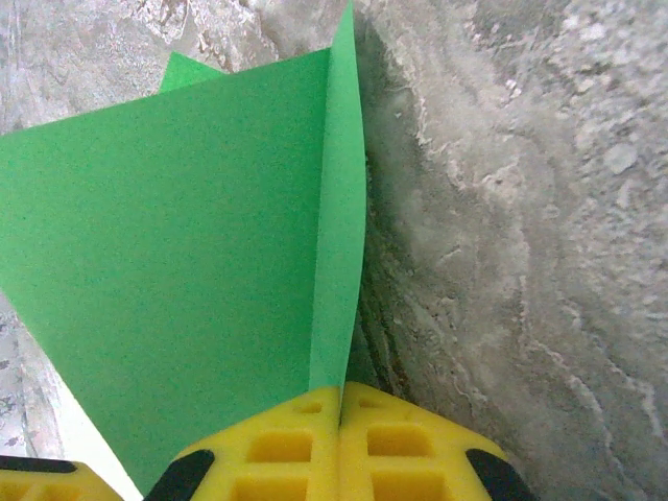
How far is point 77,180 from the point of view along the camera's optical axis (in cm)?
7.8

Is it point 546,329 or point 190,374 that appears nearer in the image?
point 546,329

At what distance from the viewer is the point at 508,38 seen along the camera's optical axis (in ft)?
0.223

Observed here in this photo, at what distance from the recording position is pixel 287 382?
10.0 centimetres

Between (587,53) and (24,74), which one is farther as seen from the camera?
(24,74)

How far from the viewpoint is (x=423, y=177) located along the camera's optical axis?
0.271 feet

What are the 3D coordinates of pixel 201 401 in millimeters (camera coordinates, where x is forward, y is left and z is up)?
(97, 32, -36)

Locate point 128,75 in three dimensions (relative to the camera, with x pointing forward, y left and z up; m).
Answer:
(0.176, 0.090, 0.077)

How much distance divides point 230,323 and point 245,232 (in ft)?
0.070

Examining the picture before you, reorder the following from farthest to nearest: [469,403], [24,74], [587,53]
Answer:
[24,74] → [469,403] → [587,53]

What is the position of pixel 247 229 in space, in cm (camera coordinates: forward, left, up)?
(8.7, 1.9, 0.5)

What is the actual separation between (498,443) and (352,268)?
4.4cm

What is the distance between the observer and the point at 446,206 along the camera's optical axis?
0.261ft

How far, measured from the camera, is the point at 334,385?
3.48 inches

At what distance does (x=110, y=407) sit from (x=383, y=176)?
0.271 feet

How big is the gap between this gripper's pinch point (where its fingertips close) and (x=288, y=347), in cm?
1.8

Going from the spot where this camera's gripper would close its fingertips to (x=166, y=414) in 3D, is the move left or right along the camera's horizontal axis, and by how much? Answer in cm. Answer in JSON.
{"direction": "left", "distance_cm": 4.1}

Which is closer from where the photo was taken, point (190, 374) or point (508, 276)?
point (508, 276)

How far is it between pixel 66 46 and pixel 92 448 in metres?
0.276

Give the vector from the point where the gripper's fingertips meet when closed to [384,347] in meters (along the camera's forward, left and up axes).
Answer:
(0.001, -0.010, 0.013)

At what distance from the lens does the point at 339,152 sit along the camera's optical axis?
87mm

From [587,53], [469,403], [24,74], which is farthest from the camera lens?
[24,74]

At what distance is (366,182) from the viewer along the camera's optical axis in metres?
0.092

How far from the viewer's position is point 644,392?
6.1 centimetres

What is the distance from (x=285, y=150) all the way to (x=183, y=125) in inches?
0.81

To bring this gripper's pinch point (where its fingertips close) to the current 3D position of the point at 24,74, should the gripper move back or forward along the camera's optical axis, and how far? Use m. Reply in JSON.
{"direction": "forward", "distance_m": 0.217}
